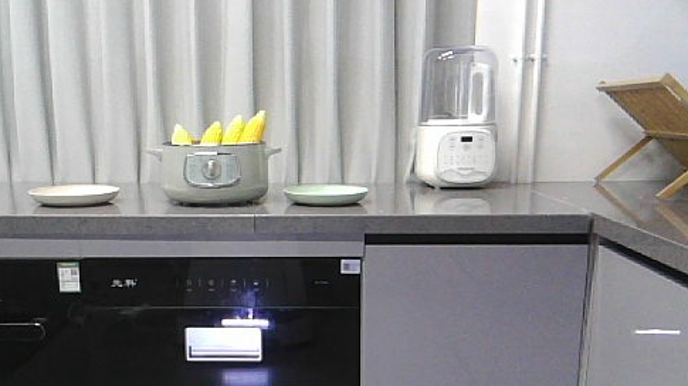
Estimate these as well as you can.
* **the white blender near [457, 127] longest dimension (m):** 0.37
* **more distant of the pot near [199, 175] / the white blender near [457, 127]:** white blender
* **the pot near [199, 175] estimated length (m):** 0.24
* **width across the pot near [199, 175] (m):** 0.12
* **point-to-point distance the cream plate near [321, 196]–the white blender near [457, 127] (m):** 0.51
